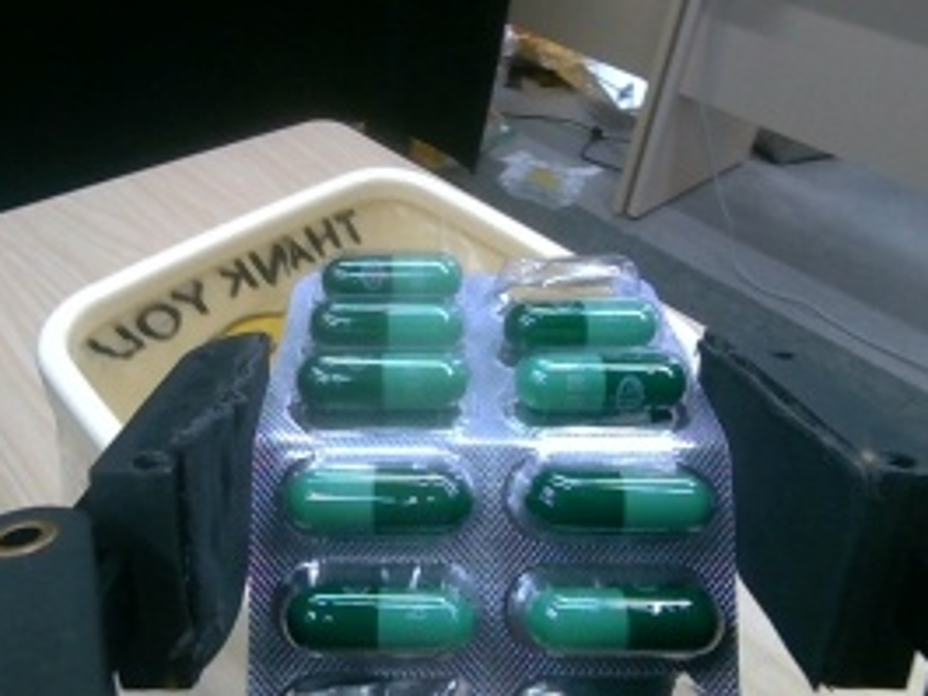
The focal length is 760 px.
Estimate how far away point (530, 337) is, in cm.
9.1
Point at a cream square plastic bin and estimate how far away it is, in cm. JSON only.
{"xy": [208, 288], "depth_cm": 26.6}
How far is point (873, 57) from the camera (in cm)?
131.9
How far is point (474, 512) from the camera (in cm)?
7.9
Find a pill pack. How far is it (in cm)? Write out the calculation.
Location: (492, 606)
Edges: (253, 500), (730, 500)
Size in pixels = 730 - 253 = 477 px
Actual size ≈ 5.0 cm
Depth = focal length · actual size / size in pixels = 760 · 5.0 / 477 = 8.0 cm
